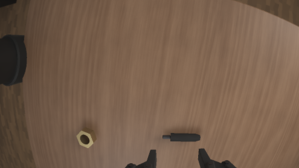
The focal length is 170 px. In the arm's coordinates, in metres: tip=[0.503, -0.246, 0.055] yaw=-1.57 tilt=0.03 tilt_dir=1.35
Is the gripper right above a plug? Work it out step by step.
Plug: pixel (182, 137)
Going straight down, the gripper lands at: (175, 128)
Offset right in the image: about 0.009 m
Offset up in the image: about -0.008 m
Image right, in the arm's axes = (cos(yaw), sin(yaw)) = (cos(-1.57), sin(-1.57)) = (0.001, -1.000)
Image up, in the arm's axes = (-sin(yaw), cos(yaw)) = (1.000, 0.001)
Move = offset right * image right + offset up * image up = 0.009 * (0.001, -1.000) + (-0.008) * (1.000, 0.001) = (-0.008, -0.009) m
Target = tip + move = (0.503, -0.246) + (-0.008, -0.009) = (0.495, -0.255) m
Length of the move = sqrt((-0.008)^2 + (-0.009)^2) = 0.012 m
Lined up (within 0.02 m)? 0.012 < 0.02, so yes
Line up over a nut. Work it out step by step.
Nut: pixel (84, 139)
Going straight down, the gripper lands at: (175, 128)
Offset right in the image: about -0.140 m
Offset up in the image: about -0.020 m
Image right, in the arm's axes = (cos(yaw), sin(yaw)) = (cos(-1.57), sin(-1.57)) = (0.001, -1.000)
Image up, in the arm's axes = (-sin(yaw), cos(yaw)) = (1.000, 0.001)
Move = offset right * image right + offset up * image up = -0.140 * (0.001, -1.000) + (-0.020) * (1.000, 0.001) = (-0.020, 0.140) m
Target = tip + move = (0.503, -0.246) + (-0.020, 0.140) = (0.483, -0.106) m
Length of the move = sqrt((-0.020)^2 + 0.140^2) = 0.141 m
Lined up before moving (within 0.02 m)? 0.141 >= 0.02, so no
